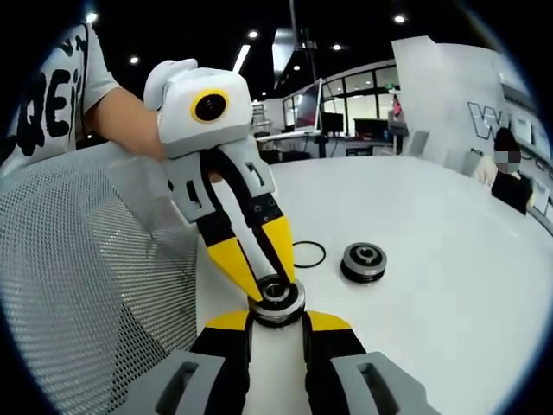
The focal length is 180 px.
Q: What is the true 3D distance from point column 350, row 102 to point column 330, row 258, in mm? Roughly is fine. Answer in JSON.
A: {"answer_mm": 3926}
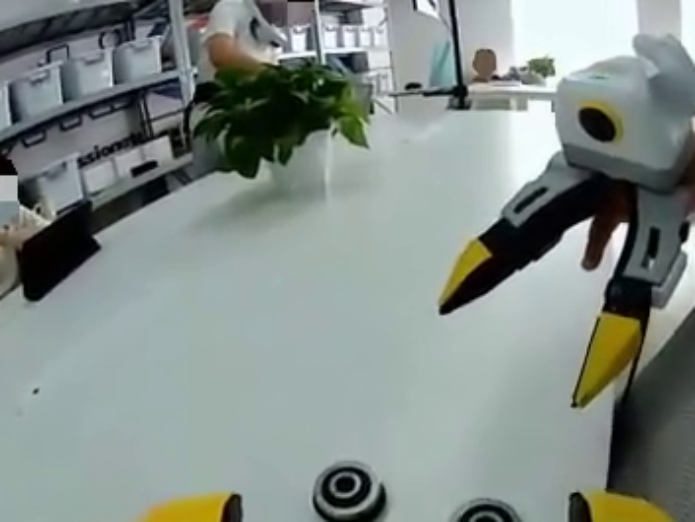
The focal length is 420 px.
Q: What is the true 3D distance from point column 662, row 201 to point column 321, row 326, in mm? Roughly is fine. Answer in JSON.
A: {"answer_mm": 330}
